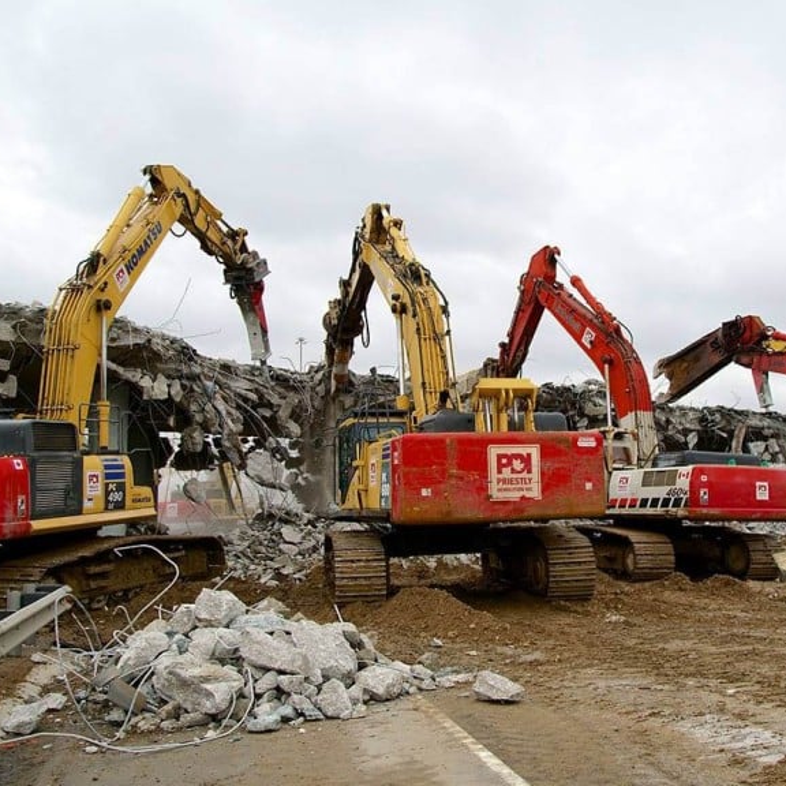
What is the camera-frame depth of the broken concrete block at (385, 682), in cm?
627.3
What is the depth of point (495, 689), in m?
6.148
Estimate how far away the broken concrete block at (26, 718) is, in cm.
544.9
